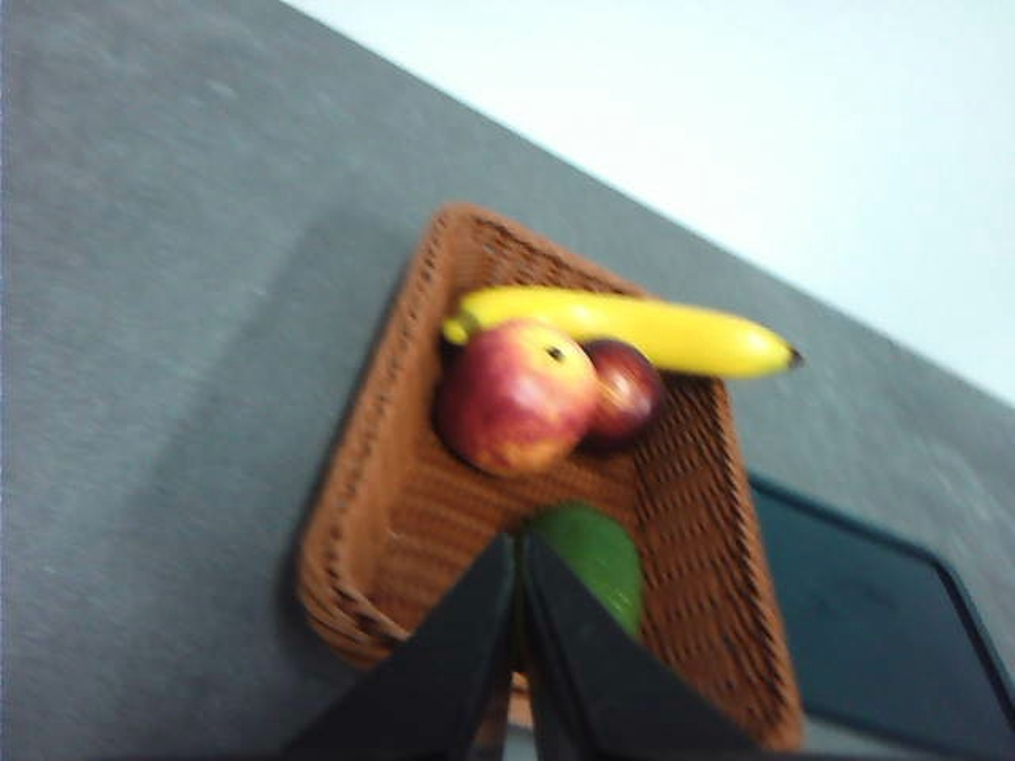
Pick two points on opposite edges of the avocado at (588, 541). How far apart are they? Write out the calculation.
True size ≈ 4.9 cm
Edge pixels: (557, 507), (643, 600)
Size in the image = √((643 − 557)² + (600 − 507)²) = 127 px
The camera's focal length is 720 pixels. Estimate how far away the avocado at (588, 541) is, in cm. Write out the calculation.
Distance from the camera = focal length × true size ÷ size in the image = 720 × 4.9 ÷ 127 = 27.8 cm
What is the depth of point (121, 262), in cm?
33.6
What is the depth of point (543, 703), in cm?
10.1
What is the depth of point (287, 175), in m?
0.452
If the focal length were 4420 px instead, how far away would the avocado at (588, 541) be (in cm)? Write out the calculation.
Distance from the camera = focal length × true size ÷ size in the image = 4420 × 4.9 ÷ 127 = 170.5 cm
